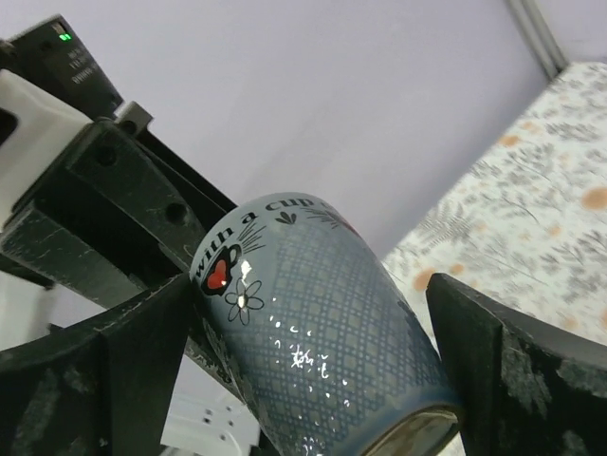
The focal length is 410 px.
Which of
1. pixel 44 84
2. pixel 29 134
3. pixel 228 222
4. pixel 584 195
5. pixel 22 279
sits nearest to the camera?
pixel 228 222

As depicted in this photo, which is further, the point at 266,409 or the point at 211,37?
the point at 211,37

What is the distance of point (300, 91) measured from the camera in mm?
682

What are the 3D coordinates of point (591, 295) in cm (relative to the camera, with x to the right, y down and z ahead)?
(33.6, 7.9, 46.6)

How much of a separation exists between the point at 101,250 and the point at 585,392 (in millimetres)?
159

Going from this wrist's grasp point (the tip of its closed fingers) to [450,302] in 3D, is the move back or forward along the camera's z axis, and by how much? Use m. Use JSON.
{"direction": "back", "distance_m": 0.023}

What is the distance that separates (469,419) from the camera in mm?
111

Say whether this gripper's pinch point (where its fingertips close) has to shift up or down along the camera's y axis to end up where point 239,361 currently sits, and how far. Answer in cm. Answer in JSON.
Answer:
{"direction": "down", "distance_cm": 1.9}

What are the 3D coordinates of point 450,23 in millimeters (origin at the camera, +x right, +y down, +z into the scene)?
(254, -351, 699)

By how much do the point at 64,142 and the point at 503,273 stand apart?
1.843 feet

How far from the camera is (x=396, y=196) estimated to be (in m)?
0.790

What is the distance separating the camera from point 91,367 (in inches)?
3.27

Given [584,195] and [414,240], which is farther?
[414,240]

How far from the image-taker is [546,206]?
0.585m

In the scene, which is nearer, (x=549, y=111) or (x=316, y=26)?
(x=316, y=26)

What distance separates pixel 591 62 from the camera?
0.701 meters

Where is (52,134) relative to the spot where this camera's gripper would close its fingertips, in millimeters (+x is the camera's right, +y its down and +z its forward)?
(-102, -57, 15)

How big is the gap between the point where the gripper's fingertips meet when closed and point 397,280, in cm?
59.5

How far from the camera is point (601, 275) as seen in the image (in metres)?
0.470

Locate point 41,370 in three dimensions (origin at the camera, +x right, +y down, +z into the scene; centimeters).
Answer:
(-4.4, 2.4, 6.9)

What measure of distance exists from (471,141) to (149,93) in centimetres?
58.3

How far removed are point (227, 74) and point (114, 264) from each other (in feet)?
1.808

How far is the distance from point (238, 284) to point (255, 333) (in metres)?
0.017

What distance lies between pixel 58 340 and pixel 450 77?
775 millimetres

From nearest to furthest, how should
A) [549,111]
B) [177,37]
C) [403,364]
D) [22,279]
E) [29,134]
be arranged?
1. [403,364]
2. [29,134]
3. [22,279]
4. [177,37]
5. [549,111]

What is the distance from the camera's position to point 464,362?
115mm

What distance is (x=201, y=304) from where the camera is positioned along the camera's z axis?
0.137 meters
